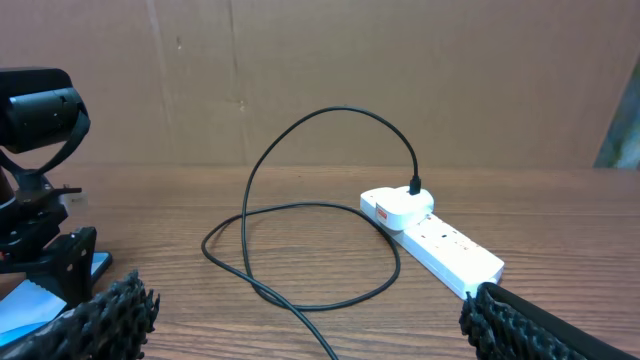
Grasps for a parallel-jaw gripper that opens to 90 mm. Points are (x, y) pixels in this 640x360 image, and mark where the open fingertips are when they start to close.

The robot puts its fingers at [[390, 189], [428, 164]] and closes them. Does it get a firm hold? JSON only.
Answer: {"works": true}

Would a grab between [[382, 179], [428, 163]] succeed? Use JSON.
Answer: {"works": true}

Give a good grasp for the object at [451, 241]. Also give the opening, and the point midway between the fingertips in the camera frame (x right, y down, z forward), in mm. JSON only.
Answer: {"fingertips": [[402, 172], [427, 166]], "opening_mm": 39, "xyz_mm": [117, -11, 386]}

